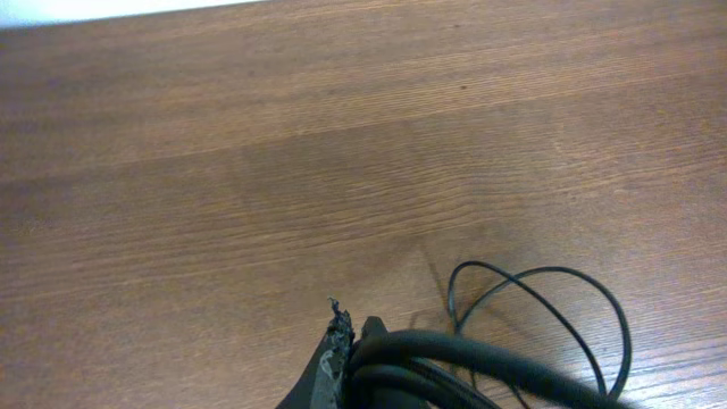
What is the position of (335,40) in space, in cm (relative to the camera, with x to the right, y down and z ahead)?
(-2.7, -15.7, 35.1)

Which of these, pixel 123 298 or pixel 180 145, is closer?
pixel 123 298

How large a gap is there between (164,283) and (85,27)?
0.25 m

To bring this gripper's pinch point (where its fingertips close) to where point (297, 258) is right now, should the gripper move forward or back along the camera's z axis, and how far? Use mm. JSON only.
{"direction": "forward", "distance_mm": 206}

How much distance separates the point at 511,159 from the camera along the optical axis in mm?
335

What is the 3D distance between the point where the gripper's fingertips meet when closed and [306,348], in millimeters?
210

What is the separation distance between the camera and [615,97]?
358mm

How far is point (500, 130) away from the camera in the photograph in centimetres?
34.1

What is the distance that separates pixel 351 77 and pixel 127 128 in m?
0.20

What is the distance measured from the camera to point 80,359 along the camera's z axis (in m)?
0.27

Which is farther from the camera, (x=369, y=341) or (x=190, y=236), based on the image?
(x=190, y=236)

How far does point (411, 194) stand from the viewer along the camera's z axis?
0.32 meters

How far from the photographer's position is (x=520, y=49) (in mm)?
363

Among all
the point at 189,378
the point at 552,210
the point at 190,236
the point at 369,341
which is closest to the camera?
the point at 369,341

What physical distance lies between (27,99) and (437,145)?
359mm

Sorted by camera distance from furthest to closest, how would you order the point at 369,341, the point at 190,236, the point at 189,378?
1. the point at 190,236
2. the point at 189,378
3. the point at 369,341

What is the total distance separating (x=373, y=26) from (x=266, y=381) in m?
0.33

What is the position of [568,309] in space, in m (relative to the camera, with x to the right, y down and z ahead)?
(0.171, 0.088, 0.307)

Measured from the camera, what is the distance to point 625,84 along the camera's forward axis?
1.189 ft

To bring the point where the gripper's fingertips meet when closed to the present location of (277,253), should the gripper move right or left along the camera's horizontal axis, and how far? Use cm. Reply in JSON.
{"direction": "left", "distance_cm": 6.9}

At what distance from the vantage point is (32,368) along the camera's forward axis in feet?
0.88

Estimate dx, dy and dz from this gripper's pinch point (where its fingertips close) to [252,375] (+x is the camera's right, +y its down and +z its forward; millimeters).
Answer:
(-84, 96, 183)

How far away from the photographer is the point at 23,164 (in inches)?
11.91

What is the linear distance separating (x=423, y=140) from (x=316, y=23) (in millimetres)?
154

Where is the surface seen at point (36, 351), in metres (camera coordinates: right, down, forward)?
(-0.243, 0.109, 0.271)

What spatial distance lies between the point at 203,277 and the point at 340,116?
0.585 ft

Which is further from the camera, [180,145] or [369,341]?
[180,145]
